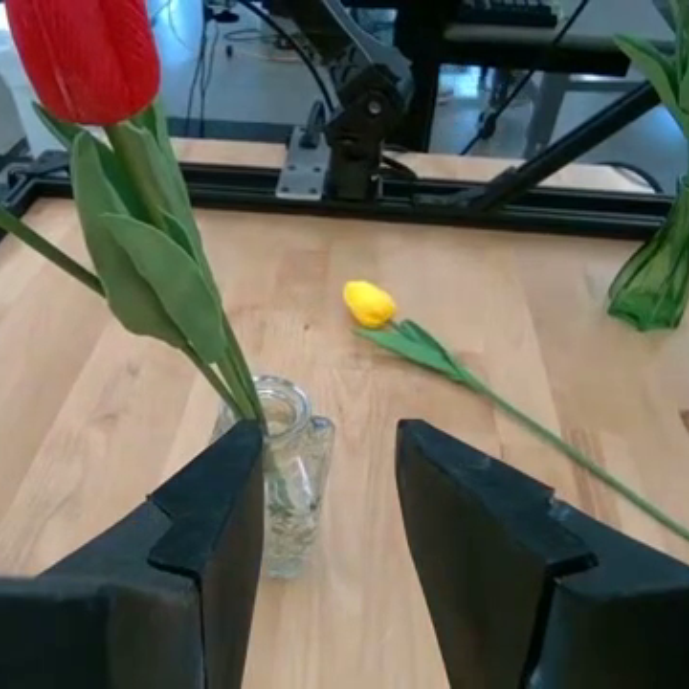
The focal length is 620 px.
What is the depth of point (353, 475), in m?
0.437
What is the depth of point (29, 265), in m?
0.630
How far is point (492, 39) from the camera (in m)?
1.003
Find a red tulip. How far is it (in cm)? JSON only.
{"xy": [85, 41], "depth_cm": 15.6}
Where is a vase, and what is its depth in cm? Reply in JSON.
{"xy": [297, 446], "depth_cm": 31.1}
